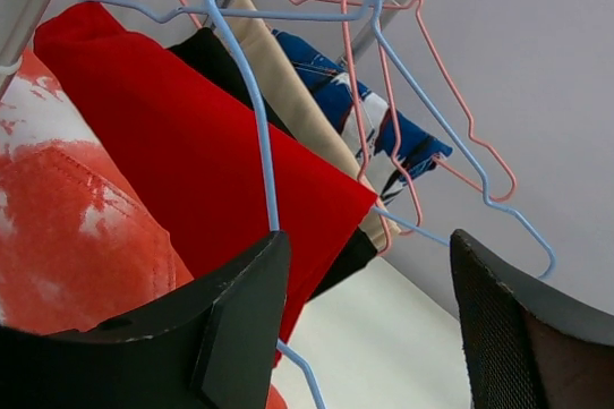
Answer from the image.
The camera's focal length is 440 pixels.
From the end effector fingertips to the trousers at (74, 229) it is 15.5 centimetres.
